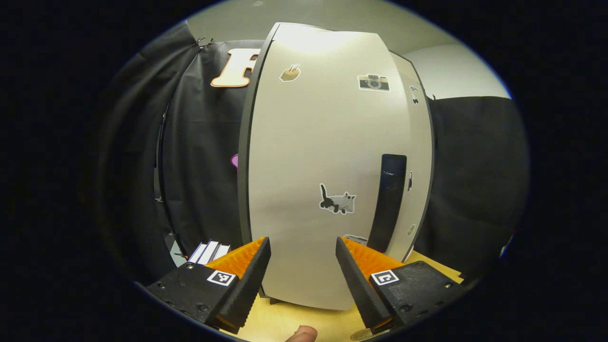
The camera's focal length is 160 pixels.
- Less than 50 in from the camera: is that where the spot at 190,218 is? Return JSON.
- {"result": true}
- Is the spot at 189,146 more distant from the camera than 40 in? Return JSON.
- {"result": false}
- Say which is more distant from the camera: the spot at 221,259 or the spot at 242,143. Return JSON.
- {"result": "spot at 242,143"}
- The spot at 204,252 or the spot at 267,146: which one is nearer the camera? Return JSON.
- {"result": "spot at 267,146"}
- How far back from the lens is the spot at 290,130, in inches? Round it. Return JSON.
- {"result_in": 10}
